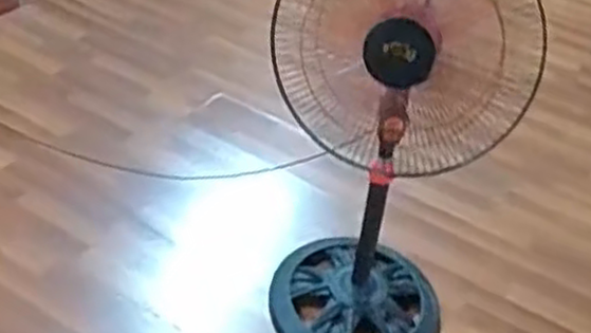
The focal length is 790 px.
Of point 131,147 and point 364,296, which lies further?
point 131,147

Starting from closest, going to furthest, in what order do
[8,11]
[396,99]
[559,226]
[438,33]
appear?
[438,33]
[396,99]
[559,226]
[8,11]

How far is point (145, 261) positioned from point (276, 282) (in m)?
0.31

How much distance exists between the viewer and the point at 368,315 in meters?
1.73

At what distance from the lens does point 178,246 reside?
1871 millimetres

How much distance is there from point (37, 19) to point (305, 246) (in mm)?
1203

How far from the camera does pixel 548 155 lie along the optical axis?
224.8 cm

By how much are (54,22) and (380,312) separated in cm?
143.2

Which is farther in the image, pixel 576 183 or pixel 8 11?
pixel 8 11

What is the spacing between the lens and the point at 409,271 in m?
1.82

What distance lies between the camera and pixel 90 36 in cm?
247.1

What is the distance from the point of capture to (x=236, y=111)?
226.7 centimetres

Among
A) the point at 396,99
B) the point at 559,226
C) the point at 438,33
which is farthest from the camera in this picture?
the point at 559,226

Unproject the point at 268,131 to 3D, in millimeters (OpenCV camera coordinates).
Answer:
(-75, -96, 2141)

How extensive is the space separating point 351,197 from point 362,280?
22.8 cm

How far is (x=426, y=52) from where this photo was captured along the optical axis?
3.959 ft

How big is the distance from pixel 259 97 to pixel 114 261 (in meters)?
0.90

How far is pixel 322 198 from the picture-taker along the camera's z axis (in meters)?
1.91

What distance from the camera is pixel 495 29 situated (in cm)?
120.5

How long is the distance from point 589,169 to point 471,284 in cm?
61.0

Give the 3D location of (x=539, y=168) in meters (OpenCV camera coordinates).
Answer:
(0.690, 0.006, 2.220)

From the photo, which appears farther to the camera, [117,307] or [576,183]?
[576,183]

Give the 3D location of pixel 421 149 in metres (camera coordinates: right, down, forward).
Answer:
(0.216, -0.029, 1.348)
